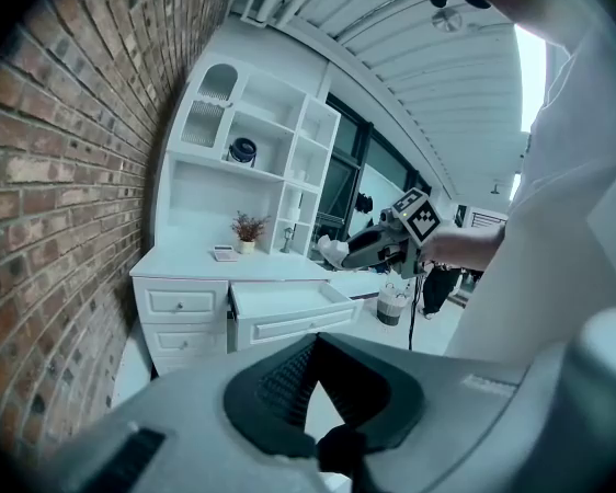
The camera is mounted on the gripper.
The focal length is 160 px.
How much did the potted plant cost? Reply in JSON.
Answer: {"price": null, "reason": "can't tell from the photo"}
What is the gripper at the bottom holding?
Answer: It doesn't appear to be holding anything.
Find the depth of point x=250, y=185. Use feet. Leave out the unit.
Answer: 3.9
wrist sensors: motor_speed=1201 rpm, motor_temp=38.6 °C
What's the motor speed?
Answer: The motor speed is 1201 rpm.
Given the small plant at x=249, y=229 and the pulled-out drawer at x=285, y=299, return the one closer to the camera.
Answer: pulled-out drawer
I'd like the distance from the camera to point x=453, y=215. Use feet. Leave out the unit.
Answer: 14.5
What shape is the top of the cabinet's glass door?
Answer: Rounded arch
